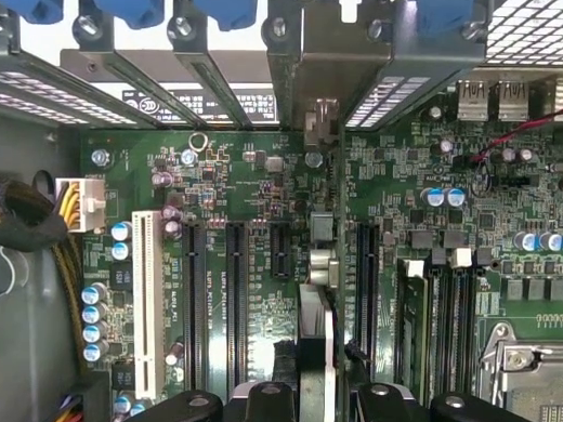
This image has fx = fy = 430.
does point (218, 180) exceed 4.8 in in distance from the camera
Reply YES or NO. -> YES.
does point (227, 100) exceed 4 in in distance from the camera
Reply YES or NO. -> YES.
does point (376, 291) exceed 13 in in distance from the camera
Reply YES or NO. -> NO.
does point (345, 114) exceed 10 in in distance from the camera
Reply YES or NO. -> NO.
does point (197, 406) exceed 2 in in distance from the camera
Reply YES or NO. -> YES.
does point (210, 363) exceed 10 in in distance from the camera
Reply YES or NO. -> NO.
